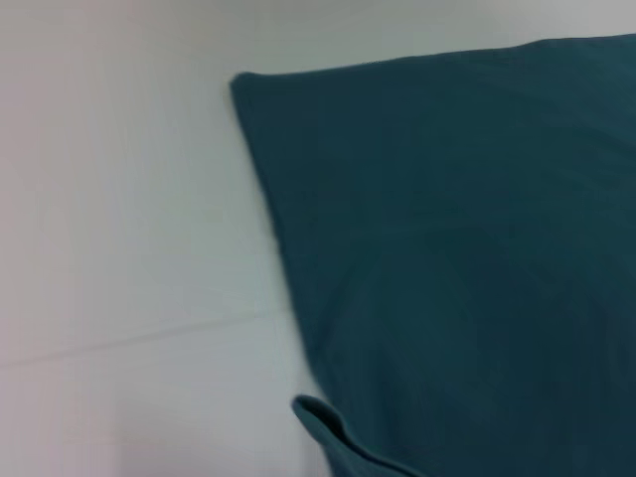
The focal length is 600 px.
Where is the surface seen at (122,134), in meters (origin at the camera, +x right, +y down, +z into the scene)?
(-0.163, -0.093, 0.527)

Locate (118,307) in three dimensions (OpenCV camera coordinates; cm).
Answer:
(-12.4, 4.2, 39.1)

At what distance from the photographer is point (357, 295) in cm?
39.4

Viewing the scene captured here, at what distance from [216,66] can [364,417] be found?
16.07 inches

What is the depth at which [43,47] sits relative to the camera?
63.4cm

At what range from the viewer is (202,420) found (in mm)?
334

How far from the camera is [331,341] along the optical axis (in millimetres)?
370

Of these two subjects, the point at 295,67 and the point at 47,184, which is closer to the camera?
the point at 47,184

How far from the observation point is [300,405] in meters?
0.34

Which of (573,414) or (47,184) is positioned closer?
(573,414)

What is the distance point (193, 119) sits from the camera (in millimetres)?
544

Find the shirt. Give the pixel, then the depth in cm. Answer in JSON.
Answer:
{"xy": [477, 249], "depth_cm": 42.3}

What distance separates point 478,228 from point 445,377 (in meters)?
0.13

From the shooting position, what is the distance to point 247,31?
2.172 ft

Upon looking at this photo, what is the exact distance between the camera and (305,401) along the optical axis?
0.34 m

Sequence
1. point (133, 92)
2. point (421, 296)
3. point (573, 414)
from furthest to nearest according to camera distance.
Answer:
1. point (133, 92)
2. point (421, 296)
3. point (573, 414)

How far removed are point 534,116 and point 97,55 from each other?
43.0 centimetres

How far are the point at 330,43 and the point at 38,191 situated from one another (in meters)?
0.33
